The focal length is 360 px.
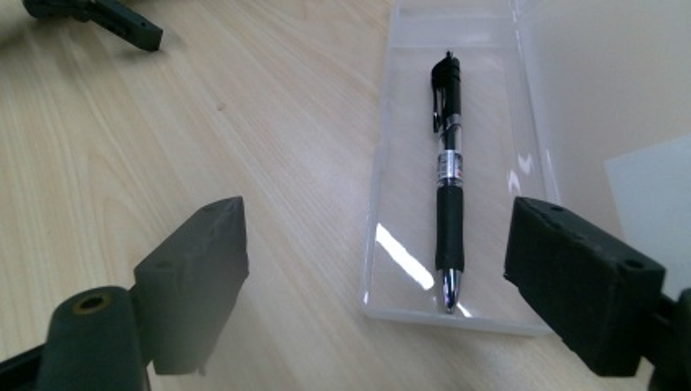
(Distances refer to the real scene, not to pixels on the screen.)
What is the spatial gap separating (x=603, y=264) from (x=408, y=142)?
5.14 inches

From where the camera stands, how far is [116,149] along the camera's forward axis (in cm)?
21.1

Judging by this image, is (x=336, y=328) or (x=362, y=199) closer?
(x=336, y=328)

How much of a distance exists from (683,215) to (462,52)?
0.483 ft

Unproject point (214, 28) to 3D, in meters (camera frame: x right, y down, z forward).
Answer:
(-0.097, -0.124, 0.263)

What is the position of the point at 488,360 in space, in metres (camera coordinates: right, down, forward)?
(0.054, 0.063, 0.133)

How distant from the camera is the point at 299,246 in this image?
0.542 feet

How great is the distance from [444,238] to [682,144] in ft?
0.279

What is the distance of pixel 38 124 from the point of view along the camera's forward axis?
0.232 metres

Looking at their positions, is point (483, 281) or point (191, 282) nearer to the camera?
point (191, 282)

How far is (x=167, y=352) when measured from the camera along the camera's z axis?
2.57 inches

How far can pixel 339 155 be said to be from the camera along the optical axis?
0.189 m

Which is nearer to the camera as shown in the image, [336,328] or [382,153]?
[336,328]

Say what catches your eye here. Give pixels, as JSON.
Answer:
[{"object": "shallow clear plastic case", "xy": [391, 178]}]

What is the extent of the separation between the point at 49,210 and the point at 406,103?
0.207 meters

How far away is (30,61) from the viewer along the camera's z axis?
0.270 m

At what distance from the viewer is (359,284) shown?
0.153 m

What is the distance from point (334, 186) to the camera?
179 mm
